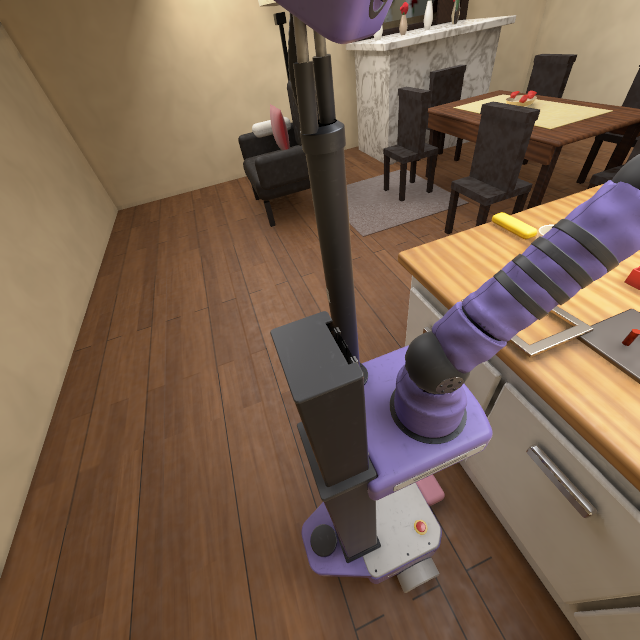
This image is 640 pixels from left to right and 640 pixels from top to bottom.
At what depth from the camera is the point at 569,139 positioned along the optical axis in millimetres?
2252

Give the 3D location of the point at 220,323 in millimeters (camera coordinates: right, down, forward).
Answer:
(-797, 28, 2447)

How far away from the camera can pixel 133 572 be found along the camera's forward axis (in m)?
1.353

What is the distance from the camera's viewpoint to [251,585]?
126.6cm

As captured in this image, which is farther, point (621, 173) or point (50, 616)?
point (50, 616)

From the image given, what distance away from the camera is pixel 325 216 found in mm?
451

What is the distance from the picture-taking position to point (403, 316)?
2.229m

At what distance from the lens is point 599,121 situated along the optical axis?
2.415 m

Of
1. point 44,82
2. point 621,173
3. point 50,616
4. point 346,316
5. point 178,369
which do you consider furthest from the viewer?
point 44,82

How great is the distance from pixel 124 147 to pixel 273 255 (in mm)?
2925

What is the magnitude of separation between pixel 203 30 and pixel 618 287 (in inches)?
193.87

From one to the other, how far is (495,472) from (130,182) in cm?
531.8

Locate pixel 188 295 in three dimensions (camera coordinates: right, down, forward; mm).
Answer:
(-1195, -223, 2777)

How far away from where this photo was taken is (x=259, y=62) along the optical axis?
403.1 centimetres

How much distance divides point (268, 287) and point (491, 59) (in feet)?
14.010

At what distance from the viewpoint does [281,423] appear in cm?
176.2

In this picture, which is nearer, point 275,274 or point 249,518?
point 249,518

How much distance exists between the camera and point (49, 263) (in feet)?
8.356

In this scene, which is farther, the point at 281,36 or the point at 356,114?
the point at 356,114

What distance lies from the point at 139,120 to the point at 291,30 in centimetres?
489.7

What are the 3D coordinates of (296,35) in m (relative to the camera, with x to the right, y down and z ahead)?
(-0.024, -0.294, 0.315)

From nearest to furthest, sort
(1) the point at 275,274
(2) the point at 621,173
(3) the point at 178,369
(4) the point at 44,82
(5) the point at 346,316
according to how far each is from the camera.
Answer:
(2) the point at 621,173 < (5) the point at 346,316 < (3) the point at 178,369 < (1) the point at 275,274 < (4) the point at 44,82

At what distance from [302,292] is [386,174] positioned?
2.026 metres
